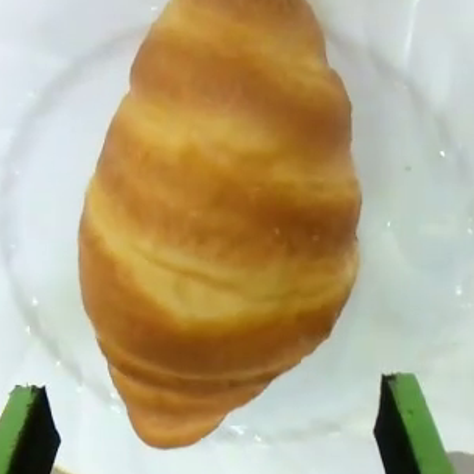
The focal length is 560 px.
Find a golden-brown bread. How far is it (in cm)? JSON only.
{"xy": [223, 201], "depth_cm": 11.1}
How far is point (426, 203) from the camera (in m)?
0.142
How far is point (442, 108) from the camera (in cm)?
12.6
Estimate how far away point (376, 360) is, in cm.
17.1
